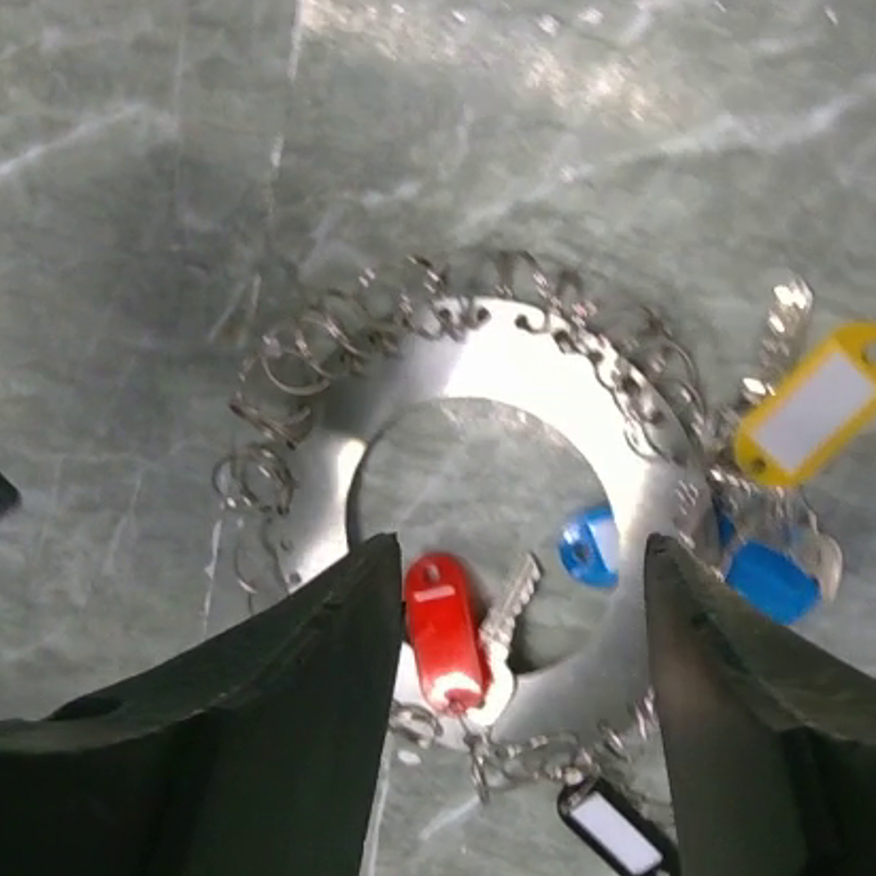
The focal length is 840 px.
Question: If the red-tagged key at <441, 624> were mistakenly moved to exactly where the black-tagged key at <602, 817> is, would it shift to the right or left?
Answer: right

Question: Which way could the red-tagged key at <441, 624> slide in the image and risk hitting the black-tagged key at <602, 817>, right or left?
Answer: right

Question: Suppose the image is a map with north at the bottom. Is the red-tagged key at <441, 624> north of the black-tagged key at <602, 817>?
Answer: no

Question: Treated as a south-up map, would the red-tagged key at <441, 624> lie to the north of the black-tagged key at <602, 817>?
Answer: no

